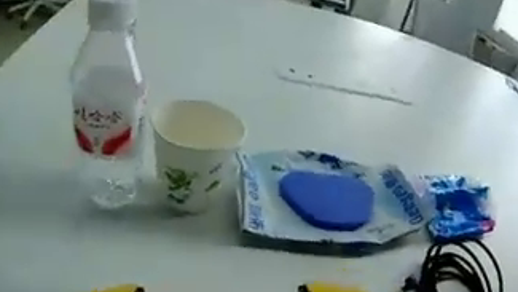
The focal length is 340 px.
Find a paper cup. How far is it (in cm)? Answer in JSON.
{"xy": [196, 155], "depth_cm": 24.5}
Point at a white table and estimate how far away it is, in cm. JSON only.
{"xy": [335, 23], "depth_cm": 96.1}
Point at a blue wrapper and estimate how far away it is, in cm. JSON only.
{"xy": [456, 205], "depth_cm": 34.6}
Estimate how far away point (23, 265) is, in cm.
21.5
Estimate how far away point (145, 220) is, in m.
0.277
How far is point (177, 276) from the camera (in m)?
0.241
